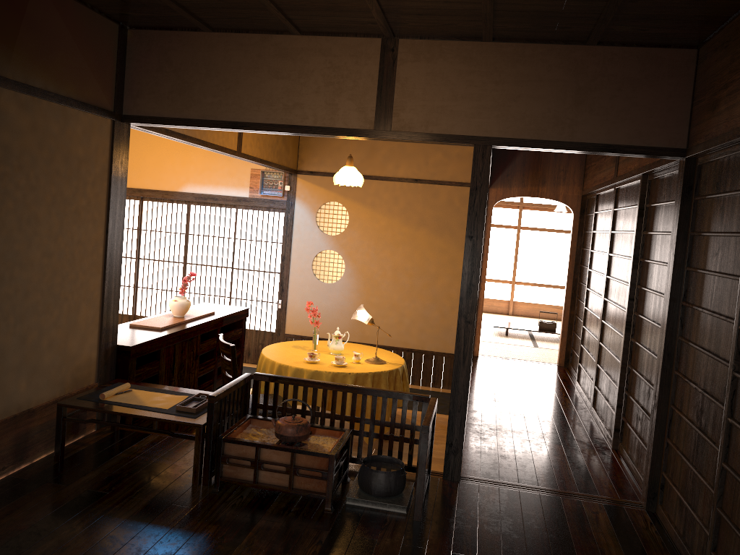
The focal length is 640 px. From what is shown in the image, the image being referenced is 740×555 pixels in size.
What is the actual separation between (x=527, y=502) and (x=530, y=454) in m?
0.83

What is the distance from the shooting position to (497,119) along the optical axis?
3.71m

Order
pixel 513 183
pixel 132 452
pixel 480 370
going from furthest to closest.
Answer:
pixel 513 183 → pixel 480 370 → pixel 132 452

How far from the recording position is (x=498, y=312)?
38.5 ft

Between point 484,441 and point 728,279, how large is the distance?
2.22m

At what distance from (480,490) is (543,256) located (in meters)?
12.5

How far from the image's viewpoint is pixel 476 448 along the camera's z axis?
4.44 m

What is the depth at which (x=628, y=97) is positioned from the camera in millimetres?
3578

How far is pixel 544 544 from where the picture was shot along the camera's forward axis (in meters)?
3.14

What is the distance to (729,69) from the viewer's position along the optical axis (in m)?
3.01

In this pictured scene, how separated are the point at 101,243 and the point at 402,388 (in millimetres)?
2784

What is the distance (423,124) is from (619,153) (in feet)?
3.67

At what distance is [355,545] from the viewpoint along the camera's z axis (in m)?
2.97

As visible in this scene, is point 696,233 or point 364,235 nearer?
point 696,233

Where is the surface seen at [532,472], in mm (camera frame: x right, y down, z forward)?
(1034, 1360, 4083)

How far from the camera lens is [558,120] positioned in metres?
3.65

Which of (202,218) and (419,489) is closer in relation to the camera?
(419,489)

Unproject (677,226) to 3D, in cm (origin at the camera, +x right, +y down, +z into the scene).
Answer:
(171, -18, 355)

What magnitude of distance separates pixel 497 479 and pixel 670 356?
1.25 metres

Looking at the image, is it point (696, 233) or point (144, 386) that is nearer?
point (696, 233)

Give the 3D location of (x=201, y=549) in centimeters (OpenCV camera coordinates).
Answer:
(-74, 128, 283)

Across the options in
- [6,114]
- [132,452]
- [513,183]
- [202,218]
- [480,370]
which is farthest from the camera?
[202,218]

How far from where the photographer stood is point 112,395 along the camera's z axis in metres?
3.81
